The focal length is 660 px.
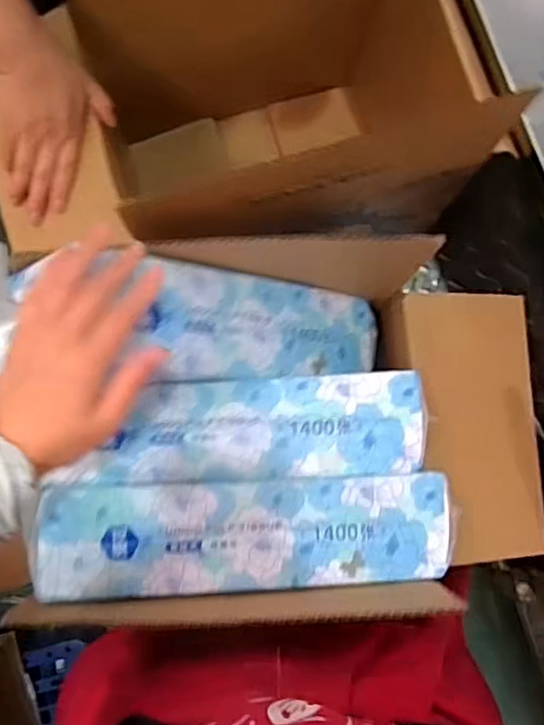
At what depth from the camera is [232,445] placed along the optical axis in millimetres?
569

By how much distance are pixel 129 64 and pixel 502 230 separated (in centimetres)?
55.4

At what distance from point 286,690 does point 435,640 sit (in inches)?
6.27

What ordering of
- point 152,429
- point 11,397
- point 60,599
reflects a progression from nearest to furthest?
point 11,397 → point 60,599 → point 152,429

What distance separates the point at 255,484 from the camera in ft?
1.793

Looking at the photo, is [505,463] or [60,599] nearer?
[60,599]

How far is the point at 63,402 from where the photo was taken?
1.298ft

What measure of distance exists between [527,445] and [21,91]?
58.5 cm

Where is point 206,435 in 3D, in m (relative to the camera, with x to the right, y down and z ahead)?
(-0.058, 0.066, 0.571)

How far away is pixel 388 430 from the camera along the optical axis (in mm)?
576

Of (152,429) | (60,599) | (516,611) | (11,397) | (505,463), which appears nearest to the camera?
(11,397)

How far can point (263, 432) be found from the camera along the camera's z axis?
568 millimetres

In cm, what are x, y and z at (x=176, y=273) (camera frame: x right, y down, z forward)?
(-7.4, -6.7, 50.4)

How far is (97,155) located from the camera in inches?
25.67

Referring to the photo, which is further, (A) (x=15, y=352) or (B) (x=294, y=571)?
(B) (x=294, y=571)

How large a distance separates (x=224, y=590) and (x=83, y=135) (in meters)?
0.451

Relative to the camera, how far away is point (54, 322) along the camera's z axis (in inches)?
15.99

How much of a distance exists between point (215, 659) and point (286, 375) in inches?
9.57

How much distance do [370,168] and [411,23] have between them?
239 mm

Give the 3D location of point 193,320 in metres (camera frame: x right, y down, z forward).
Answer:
(-0.063, -0.032, 0.519)

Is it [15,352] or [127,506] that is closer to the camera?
[15,352]

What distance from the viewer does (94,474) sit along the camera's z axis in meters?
0.557

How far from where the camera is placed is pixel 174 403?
0.567 meters
